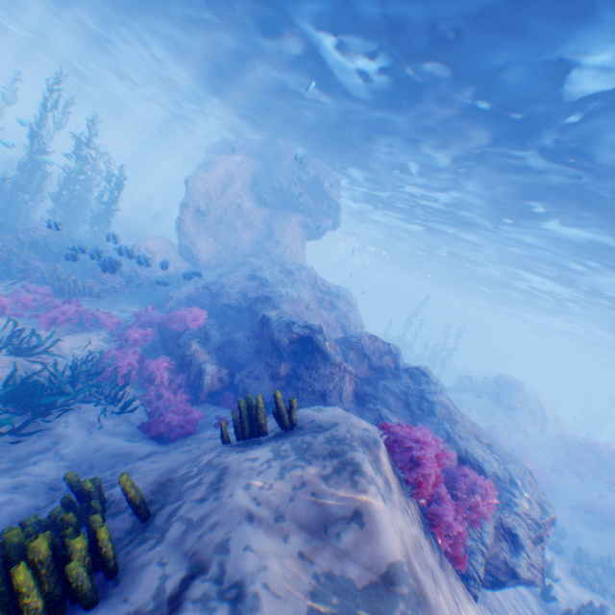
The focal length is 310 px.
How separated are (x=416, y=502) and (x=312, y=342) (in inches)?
186

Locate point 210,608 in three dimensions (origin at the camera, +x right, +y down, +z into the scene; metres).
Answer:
(-0.75, 2.32, 2.37)

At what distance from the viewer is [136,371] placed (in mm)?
9453

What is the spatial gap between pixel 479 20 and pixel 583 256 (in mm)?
15435

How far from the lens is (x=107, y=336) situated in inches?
406

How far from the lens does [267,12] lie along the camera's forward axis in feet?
35.1

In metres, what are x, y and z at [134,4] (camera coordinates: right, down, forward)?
(-7.80, -13.64, 13.84)

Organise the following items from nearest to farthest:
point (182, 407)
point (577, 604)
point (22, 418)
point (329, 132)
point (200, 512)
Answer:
point (200, 512)
point (22, 418)
point (182, 407)
point (577, 604)
point (329, 132)

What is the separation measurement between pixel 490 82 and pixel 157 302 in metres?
15.1

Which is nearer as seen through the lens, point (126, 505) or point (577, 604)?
point (126, 505)

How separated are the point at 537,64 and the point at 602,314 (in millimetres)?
26979

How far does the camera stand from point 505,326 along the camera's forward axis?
6125cm

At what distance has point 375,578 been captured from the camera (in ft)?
9.09

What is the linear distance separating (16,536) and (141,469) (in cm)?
265

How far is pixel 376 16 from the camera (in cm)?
895

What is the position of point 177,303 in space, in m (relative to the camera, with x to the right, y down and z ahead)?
(-6.05, -0.20, 14.29)

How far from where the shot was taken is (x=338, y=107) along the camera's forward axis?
1427 cm

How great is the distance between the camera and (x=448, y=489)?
6.02 meters

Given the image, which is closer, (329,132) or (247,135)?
(329,132)

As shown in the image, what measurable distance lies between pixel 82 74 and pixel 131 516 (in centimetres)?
3853

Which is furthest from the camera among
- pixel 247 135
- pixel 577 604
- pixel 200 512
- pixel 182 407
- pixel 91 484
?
pixel 247 135

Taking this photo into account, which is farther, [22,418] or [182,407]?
[182,407]

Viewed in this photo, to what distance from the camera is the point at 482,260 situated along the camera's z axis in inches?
1056
